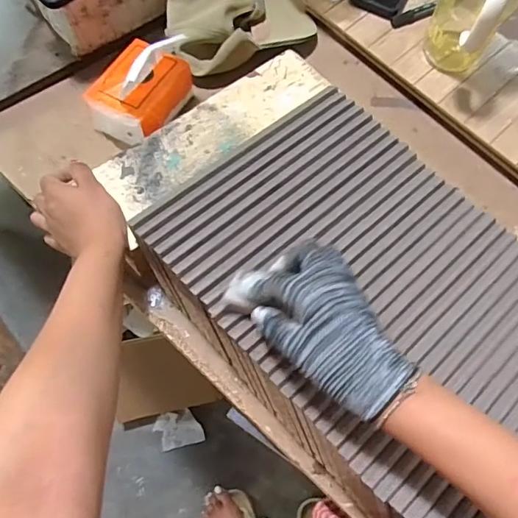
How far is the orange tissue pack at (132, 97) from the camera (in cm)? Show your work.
Edge pixels: (185, 37), (96, 130)
Real size: about 16.4 cm
Size in pixels = sqrt((185 - 96)^2 + (130 - 37)^2) = 129 px
Focal length: about 480 px
Distance = focal length * real size / size in pixels = 480 * 16.4 / 129 = 61.0 cm
